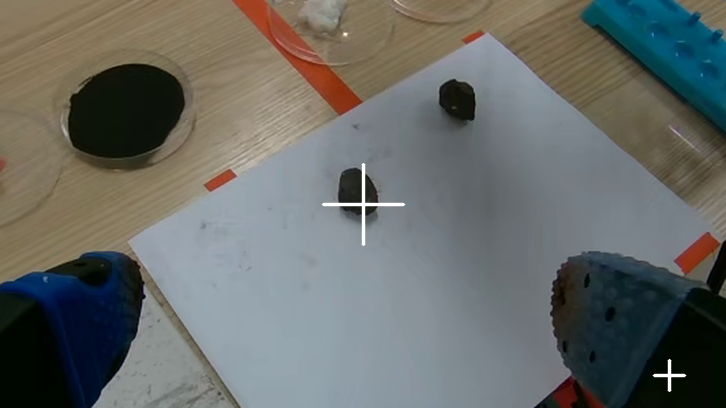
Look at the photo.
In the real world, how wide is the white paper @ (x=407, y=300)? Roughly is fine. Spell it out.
Twenty-one centimetres.
